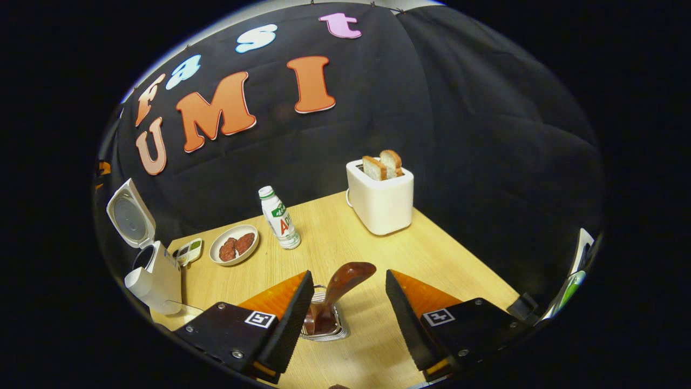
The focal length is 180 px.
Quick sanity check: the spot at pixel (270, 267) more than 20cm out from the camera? yes
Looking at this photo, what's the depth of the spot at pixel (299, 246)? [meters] 0.452m
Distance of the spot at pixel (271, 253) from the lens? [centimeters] 43.5cm
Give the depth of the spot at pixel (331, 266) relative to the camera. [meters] 0.369m
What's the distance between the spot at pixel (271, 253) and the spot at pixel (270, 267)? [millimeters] 57mm
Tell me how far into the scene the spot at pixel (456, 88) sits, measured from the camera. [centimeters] 48.5cm
